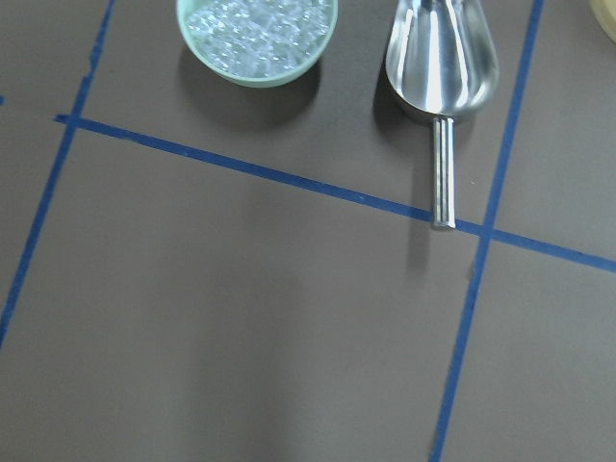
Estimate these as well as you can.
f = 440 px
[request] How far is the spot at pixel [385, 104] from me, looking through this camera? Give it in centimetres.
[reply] ~43.1 cm
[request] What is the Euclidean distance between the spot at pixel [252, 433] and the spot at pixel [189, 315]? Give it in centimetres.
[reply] ~11.9 cm
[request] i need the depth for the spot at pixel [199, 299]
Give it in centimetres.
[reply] ~40.8 cm
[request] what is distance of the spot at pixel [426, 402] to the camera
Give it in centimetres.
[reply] ~39.9 cm
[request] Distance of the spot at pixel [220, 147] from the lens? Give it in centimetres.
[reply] ~42.5 cm
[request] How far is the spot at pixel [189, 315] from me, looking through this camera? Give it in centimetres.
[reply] ~40.6 cm
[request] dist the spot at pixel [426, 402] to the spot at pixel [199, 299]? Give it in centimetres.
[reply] ~22.5 cm
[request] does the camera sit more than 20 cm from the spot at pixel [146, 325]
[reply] yes
